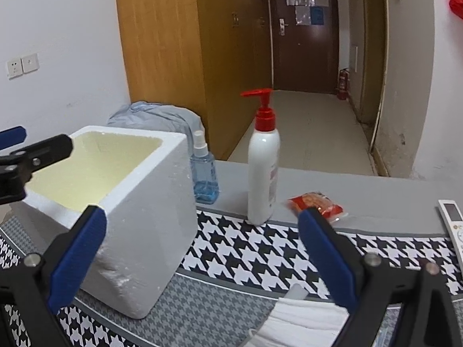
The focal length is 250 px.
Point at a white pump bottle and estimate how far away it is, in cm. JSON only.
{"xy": [263, 170], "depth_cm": 31.0}
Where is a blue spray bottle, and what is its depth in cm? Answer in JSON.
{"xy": [203, 170], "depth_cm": 39.3}
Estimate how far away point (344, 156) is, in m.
1.810
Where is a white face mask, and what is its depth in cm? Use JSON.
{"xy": [293, 335], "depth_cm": 14.2}
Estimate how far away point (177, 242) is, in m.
0.285
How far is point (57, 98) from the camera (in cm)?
114.1
